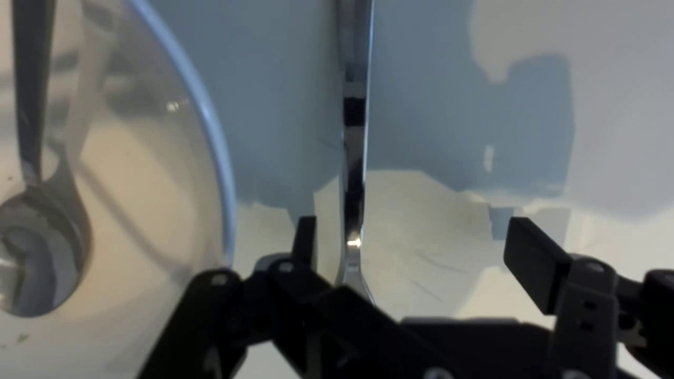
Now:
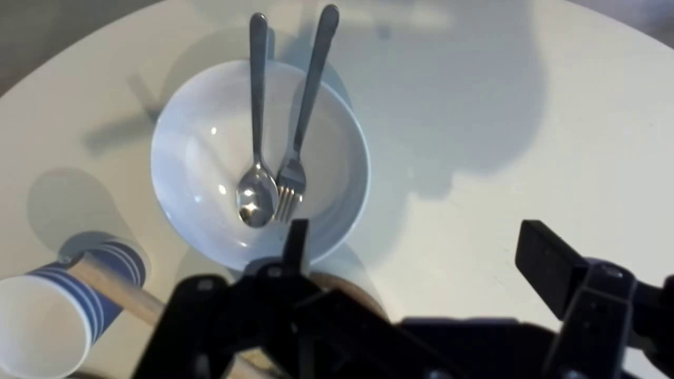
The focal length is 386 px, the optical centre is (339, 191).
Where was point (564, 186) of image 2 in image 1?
hidden
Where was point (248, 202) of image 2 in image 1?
out of view
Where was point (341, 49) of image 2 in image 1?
out of view
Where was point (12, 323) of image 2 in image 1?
out of view
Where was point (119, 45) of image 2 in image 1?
out of view
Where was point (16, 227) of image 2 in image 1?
out of view
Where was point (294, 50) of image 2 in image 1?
out of view
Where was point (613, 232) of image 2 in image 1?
out of view
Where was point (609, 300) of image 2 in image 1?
on the gripper
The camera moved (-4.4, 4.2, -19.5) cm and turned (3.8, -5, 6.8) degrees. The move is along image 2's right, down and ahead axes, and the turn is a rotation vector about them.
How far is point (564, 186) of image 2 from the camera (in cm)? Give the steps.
Same point in image 1: hidden, so can't triangulate
Estimated depth ≈ 35.8 cm
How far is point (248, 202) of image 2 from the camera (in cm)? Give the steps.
Same point in image 1: out of view, so can't triangulate
Estimated depth ≈ 35.5 cm
